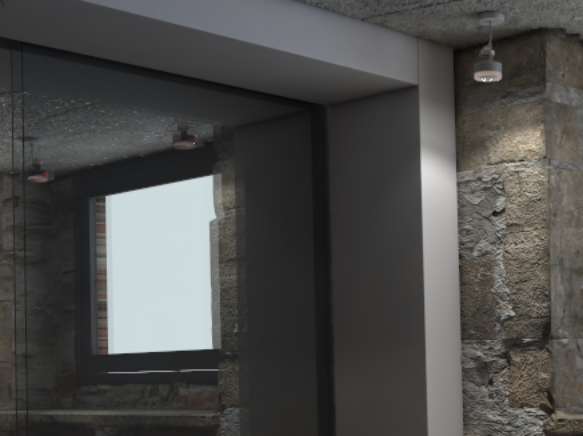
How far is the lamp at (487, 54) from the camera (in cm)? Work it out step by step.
Endpoints: (490, 11), (487, 82)
Physical size ~ 19.2 cm
Size in pixels = sqrt((490 - 487)**2 + (82 - 11)**2) = 71 px
Focal length ~ 1180 px
Distance from the camera = focal length * physical size / size in pixels = 1180 * 19.2 / 71 = 319.1 cm
